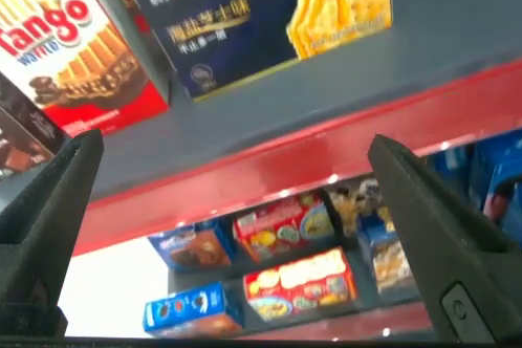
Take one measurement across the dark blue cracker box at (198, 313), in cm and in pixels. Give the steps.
True span: about 14.6 cm
Edges: (144, 328), (236, 304)
Span in the image = sqrt((236 - 144)^2 + (328 - 304)^2) = 95 px
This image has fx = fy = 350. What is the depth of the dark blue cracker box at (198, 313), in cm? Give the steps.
Distance = focal length * true span / span in the image = 350 * 14.6 / 95 = 53.8 cm
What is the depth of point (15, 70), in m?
0.254
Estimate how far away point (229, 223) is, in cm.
62.2
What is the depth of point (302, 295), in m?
0.496
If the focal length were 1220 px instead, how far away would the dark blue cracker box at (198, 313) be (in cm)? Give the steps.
Distance = focal length * true span / span in the image = 1220 * 14.6 / 95 = 187.5 cm
